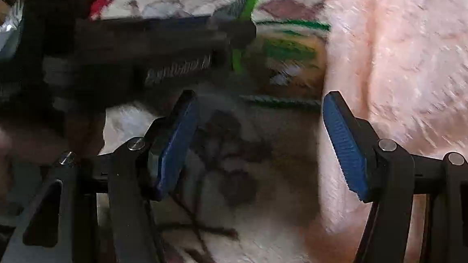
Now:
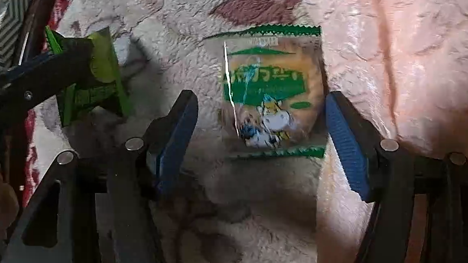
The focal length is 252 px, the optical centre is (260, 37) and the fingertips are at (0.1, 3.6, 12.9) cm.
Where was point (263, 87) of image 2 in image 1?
[288, 55]
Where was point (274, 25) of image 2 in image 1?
[302, 21]
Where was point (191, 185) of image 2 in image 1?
[226, 128]
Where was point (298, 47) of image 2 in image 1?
[315, 36]
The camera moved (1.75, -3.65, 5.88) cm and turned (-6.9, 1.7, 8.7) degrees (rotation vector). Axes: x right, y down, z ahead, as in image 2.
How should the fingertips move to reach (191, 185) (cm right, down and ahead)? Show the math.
In image 1: (226, 128)
Lens distortion: too large to triangulate
Estimated depth ~ 11.5 cm
Right of the camera ~ -3.7 cm
Down from the camera ~ 8.0 cm
Offset = (right, down, depth) - fingertips = (-3.7, 8.0, 11.5) - (0.1, 3.6, 12.9) = (-3.8, 4.4, -1.4) cm
Would closing now pinch that exact spot? no
